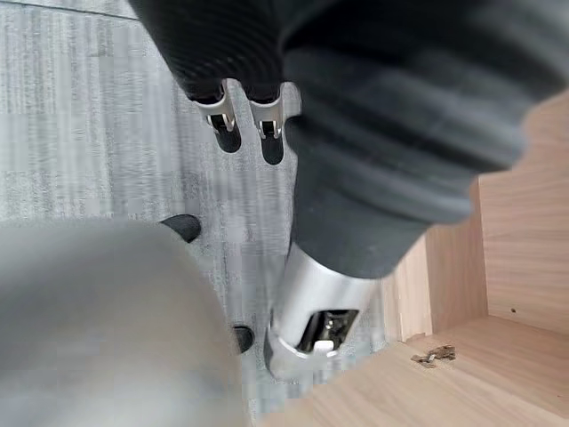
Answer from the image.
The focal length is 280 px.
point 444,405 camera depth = 45 cm
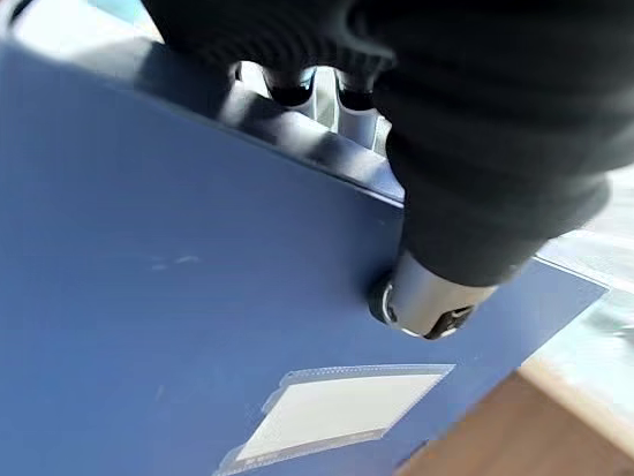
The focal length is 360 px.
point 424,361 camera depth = 15 cm
